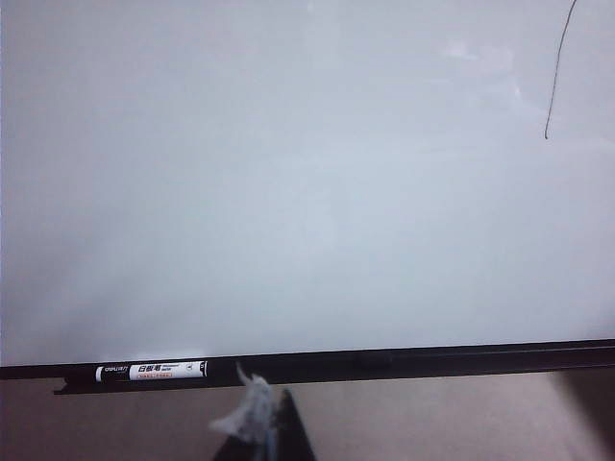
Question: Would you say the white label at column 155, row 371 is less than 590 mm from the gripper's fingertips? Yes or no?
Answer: Yes

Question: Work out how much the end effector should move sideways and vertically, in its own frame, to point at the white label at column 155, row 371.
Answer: 156 mm left / 260 mm down

